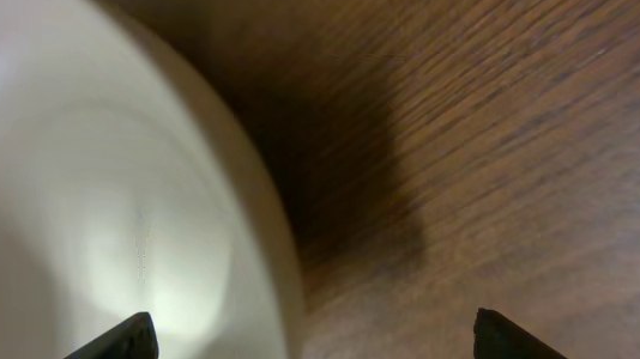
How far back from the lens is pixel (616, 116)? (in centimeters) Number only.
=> 9.5
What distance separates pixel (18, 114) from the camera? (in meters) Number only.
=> 0.143
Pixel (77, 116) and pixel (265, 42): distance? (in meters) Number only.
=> 0.078
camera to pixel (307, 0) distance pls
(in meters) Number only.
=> 0.110
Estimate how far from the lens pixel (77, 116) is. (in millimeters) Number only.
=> 139
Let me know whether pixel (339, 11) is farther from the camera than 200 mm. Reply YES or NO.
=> NO
